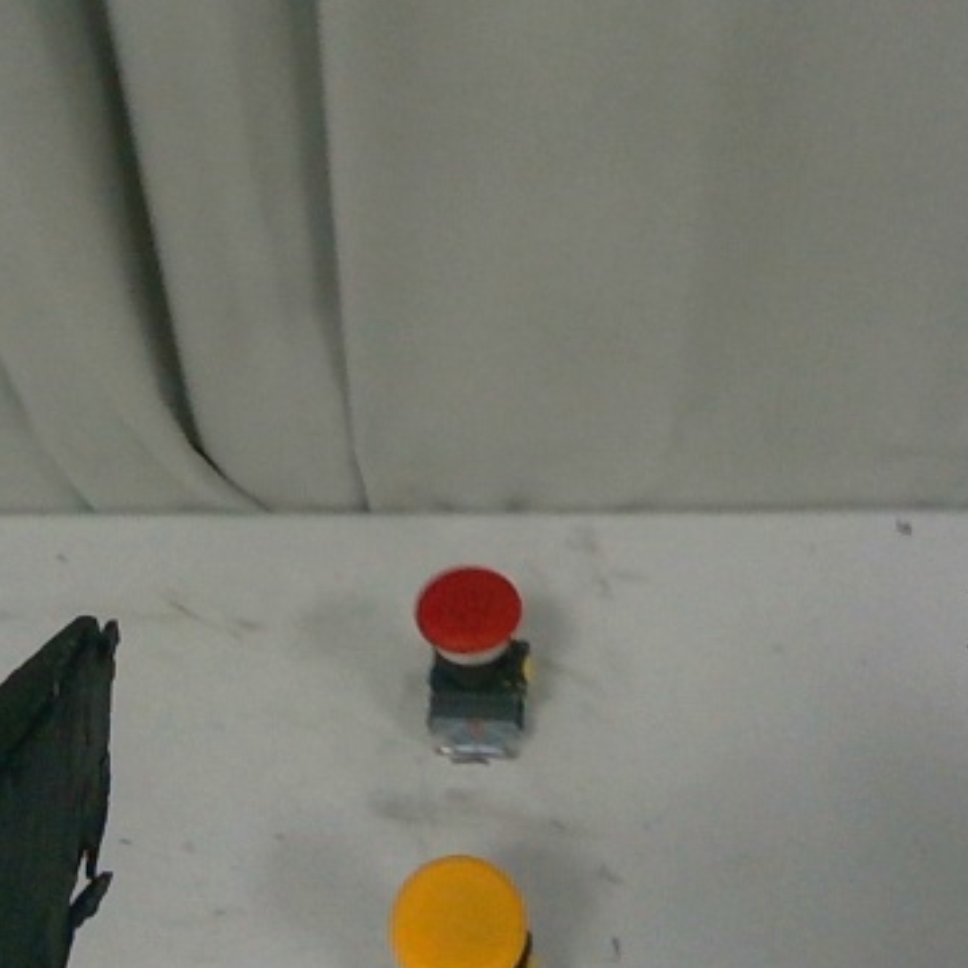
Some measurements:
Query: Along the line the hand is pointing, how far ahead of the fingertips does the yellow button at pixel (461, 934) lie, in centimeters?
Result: Still 9.4 centimeters.
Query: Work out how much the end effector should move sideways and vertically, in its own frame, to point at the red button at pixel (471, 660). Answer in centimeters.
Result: You'd move 0.9 centimeters right and 19.9 centimeters down.
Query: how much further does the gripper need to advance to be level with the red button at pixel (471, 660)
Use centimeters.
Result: 19.7 centimeters more.
